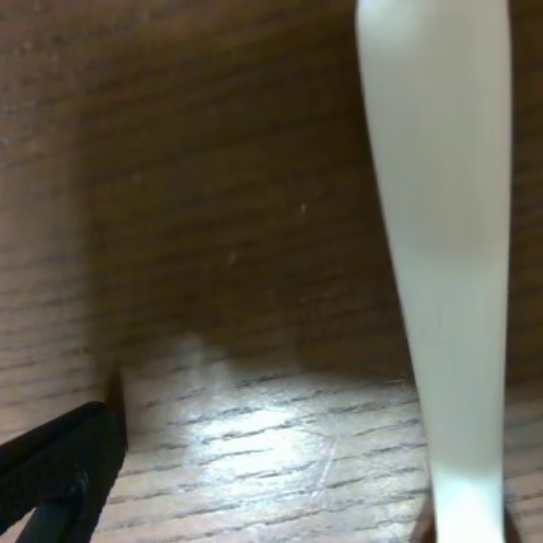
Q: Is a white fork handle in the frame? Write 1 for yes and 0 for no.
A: 1
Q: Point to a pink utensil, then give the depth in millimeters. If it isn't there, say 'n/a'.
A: n/a
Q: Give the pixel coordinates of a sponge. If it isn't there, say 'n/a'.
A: n/a
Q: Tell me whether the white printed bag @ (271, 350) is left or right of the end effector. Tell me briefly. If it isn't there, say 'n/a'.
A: n/a
